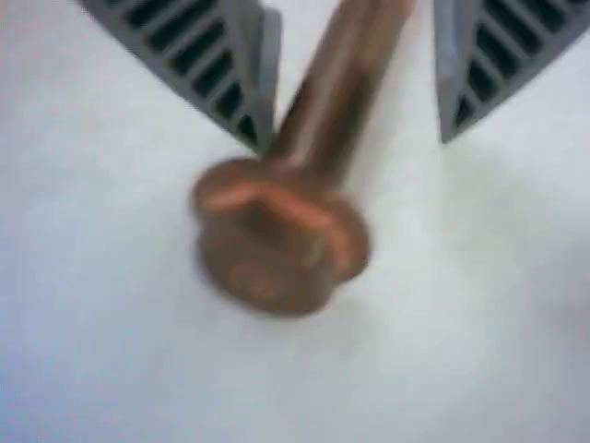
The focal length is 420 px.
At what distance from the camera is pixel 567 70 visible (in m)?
0.114

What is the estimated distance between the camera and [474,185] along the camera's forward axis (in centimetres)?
13.3

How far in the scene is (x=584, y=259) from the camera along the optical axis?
5.65 inches

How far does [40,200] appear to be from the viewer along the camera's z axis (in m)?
0.144

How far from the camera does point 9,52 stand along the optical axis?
120 millimetres

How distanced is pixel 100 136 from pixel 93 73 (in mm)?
19

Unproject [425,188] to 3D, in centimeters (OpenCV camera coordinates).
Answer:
(4.2, -1.0, 13.4)

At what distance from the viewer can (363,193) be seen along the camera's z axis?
0.136 metres

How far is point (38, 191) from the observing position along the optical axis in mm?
142

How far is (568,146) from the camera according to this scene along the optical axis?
125 mm

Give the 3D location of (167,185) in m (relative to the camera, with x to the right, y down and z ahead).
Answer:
(-0.042, -0.012, 0.138)

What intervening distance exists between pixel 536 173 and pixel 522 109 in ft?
0.072

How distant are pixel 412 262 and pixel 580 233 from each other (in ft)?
0.180

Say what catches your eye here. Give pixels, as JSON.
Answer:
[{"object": "copper bolt", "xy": [281, 240]}]

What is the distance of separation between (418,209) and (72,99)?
0.371 feet
